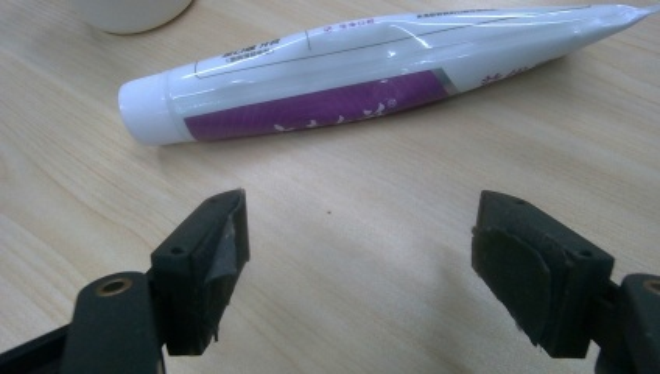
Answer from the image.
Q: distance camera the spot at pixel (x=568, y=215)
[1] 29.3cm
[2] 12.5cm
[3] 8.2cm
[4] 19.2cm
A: 2
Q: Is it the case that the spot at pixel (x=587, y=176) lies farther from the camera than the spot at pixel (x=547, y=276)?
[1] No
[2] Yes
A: 2
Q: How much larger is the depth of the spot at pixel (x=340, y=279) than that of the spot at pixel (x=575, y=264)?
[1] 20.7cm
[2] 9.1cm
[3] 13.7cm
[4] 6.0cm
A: 4
